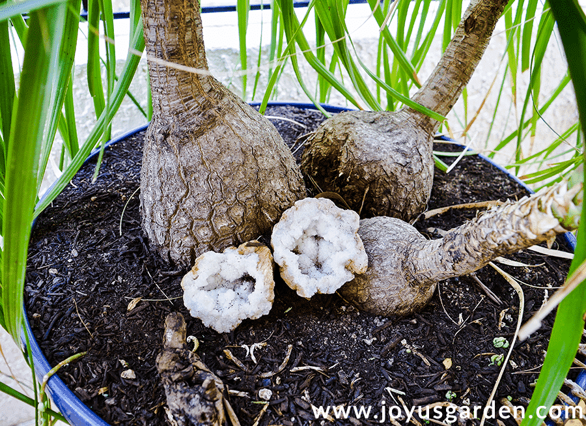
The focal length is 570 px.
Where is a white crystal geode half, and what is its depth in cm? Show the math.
Location: (318, 246)
Edge pixels: (306, 198), (329, 292)
Span in pixels = sqrt((329 - 306)^2 + (292 - 198)^2) = 97 px
True span ≈ 8.5 cm
Distance from the camera = focal length * true span / span in pixels = 570 * 8.5 / 97 = 49.9 cm
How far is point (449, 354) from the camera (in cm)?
49.3
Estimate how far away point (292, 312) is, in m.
0.51
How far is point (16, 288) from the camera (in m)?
0.39
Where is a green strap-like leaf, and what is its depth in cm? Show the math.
Location: (101, 120)
Edge pixels: (35, 216), (140, 21)
Span in pixels = sqrt((140 - 35)^2 + (216 - 21)^2) = 221 px
True span ≈ 19.5 cm
Distance from the camera = focal length * true span / span in pixels = 570 * 19.5 / 221 = 50.3 cm
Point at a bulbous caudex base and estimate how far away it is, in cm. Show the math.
Location: (215, 180)
Edge pixels: (146, 231), (277, 133)
Span in pixels = sqrt((277 - 146)^2 + (231 - 133)^2) = 164 px
True span ≈ 14.7 cm
Distance from the camera = focal length * true span / span in pixels = 570 * 14.7 / 164 = 51.1 cm
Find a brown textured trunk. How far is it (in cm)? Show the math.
Location: (454, 251)
Edge pixels: (340, 290), (581, 202)
Span in pixels = sqrt((581 - 340)^2 + (290 - 202)^2) = 257 px
True span ≈ 20.8 cm
Distance from the camera = focal length * true span / span in pixels = 570 * 20.8 / 257 = 46.1 cm
